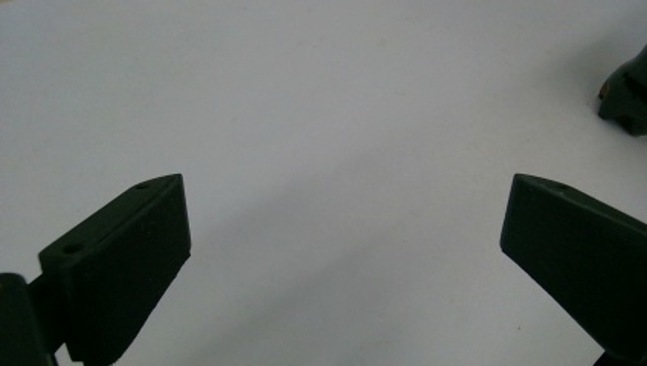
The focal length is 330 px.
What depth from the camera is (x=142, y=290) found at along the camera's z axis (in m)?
0.073

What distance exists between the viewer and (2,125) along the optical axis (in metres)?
0.234

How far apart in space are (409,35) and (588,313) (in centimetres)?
30.4

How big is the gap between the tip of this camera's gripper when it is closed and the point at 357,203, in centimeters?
12.2

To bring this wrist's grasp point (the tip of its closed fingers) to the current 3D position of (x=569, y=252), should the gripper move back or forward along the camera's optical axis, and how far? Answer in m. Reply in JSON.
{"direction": "back", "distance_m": 0.035}

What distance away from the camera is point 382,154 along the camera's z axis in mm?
253

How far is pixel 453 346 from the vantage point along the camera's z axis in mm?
194

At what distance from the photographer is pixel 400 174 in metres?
0.246

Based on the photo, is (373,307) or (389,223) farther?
(389,223)

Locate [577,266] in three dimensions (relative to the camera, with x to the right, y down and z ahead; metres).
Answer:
(0.058, 0.019, 0.075)

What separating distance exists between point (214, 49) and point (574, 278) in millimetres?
298

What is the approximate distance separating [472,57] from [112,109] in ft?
1.040

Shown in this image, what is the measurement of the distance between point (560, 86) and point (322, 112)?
0.229 meters

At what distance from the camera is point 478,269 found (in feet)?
0.715

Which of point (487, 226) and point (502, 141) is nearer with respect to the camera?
point (487, 226)

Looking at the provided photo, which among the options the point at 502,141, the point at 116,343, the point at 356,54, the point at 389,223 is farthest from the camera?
the point at 356,54

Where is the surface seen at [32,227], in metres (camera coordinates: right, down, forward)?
(-0.181, 0.028, 0.204)

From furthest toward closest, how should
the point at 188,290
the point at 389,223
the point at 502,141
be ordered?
the point at 502,141
the point at 389,223
the point at 188,290

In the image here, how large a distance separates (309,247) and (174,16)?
25.3 cm

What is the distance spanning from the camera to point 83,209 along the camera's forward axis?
21.2 cm

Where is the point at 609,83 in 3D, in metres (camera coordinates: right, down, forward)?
(0.242, -0.085, 0.278)

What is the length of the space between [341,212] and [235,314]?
0.092m

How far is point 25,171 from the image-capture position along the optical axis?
0.220m

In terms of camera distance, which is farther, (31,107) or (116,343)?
(31,107)

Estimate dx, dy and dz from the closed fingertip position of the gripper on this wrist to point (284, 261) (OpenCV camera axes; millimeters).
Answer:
(-35, 47, 97)

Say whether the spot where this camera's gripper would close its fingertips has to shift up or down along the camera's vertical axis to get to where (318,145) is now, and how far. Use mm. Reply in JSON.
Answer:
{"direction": "up", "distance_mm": 30}

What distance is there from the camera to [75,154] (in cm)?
22.9
